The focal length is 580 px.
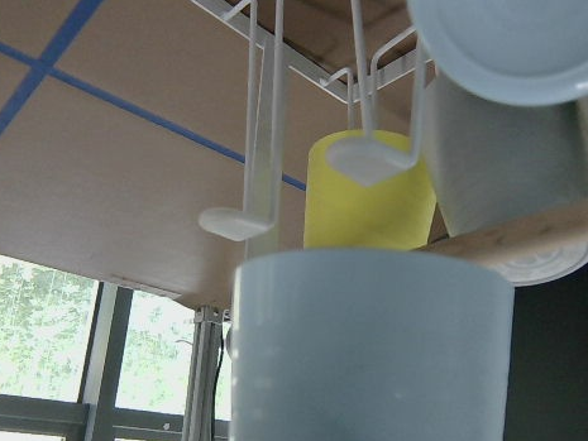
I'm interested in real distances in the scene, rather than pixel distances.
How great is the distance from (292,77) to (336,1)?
7.0 cm

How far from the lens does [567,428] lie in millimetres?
504

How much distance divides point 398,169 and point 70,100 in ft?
1.036

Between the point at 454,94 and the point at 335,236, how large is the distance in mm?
87

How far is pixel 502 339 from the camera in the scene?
0.382ft

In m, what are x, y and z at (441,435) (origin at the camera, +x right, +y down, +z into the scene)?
(0.026, 0.038, 0.102)

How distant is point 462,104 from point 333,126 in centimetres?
19.0

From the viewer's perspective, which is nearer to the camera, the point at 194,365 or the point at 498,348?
the point at 498,348

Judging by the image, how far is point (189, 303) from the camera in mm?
869

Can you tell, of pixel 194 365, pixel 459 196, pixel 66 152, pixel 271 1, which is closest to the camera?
pixel 459 196

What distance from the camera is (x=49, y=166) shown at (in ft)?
1.674

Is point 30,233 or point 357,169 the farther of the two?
point 30,233

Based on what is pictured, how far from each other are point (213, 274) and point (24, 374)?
63.21 inches

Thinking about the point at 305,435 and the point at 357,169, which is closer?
the point at 305,435

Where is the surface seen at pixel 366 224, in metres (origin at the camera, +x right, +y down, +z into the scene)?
(0.035, 0.002, 0.283)

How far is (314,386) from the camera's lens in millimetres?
103

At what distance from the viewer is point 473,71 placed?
13.1 centimetres

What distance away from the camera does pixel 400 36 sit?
339 mm

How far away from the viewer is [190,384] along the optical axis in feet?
2.732

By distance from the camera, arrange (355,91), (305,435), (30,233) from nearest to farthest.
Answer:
1. (305,435)
2. (355,91)
3. (30,233)

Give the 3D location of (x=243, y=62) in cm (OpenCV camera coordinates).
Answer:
(-3.2, -10.1, 37.7)

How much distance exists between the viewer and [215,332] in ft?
2.824

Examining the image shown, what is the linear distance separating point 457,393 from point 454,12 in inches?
3.21
